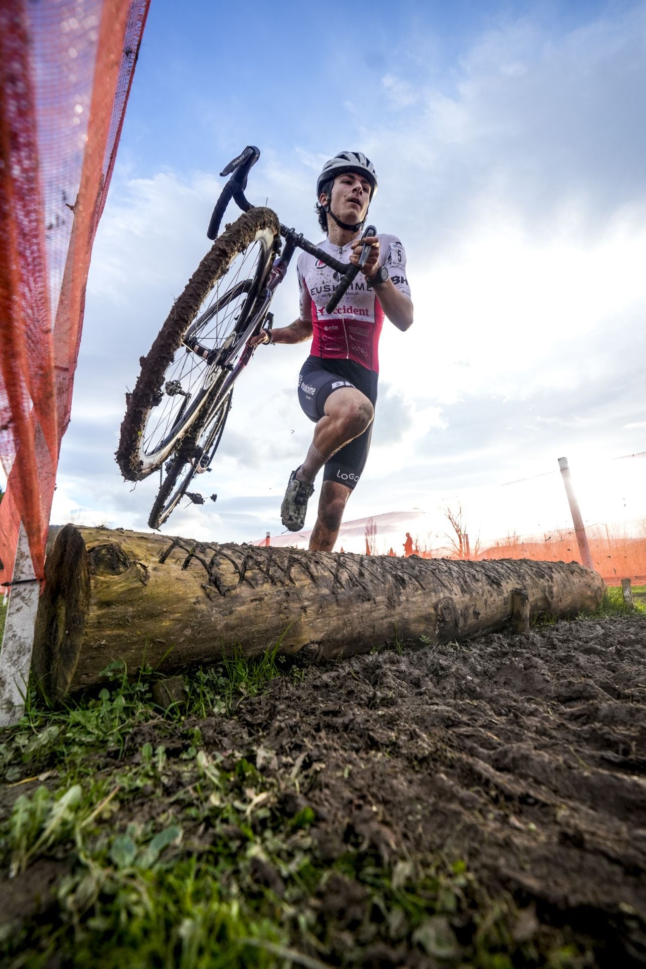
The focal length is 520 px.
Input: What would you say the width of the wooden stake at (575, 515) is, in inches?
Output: My estimate is 2.6in.
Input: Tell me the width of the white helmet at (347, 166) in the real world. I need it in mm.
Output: It measures about 221mm.
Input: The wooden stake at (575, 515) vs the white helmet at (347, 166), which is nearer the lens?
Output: Looks like the white helmet.
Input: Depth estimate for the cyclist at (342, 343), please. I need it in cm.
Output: It's about 214.6cm away.
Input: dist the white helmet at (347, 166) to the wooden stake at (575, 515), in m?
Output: Straight line: 3.493m.
